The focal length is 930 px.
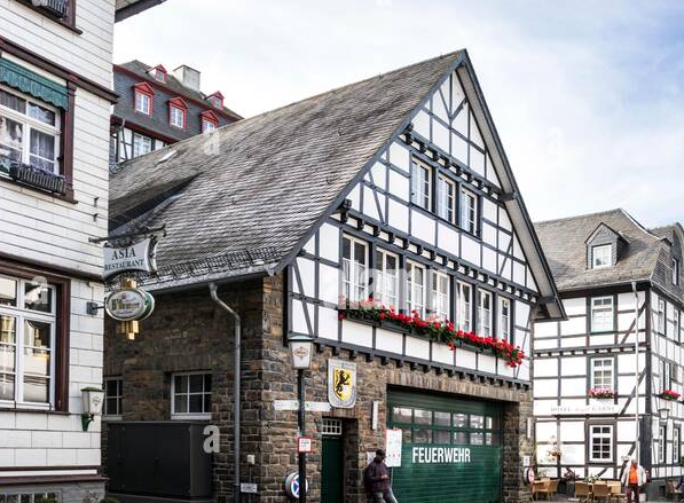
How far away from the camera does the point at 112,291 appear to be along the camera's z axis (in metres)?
14.4

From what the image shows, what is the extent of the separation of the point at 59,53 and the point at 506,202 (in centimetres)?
1309

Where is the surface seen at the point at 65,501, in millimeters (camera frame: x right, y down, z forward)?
(-4032, 3658, 13464)

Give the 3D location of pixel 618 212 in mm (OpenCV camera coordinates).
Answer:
(11289, -1564, 37742)

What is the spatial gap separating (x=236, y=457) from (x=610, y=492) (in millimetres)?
16695

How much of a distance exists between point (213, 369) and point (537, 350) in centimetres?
2171

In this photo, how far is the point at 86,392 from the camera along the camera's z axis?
14.1 meters

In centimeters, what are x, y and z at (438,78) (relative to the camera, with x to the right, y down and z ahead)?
(216, -382, 2109)

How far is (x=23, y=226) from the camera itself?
44.6 ft

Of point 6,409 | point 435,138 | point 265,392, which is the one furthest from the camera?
point 435,138

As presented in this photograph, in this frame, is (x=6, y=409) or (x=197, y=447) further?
(x=197, y=447)

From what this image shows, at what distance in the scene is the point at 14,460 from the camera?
12.9 m

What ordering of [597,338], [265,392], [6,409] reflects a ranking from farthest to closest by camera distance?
[597,338] → [265,392] → [6,409]

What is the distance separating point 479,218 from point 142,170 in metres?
10.1

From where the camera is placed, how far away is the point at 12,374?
43.7 feet

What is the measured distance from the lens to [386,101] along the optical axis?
21.2 metres

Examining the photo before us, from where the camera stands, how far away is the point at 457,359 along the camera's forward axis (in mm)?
21331

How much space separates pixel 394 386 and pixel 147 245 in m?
7.02

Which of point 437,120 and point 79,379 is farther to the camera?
point 437,120

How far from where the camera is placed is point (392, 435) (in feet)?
61.3

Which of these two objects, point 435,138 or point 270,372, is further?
point 435,138

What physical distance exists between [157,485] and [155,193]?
872cm

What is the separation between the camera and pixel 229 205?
1925 cm
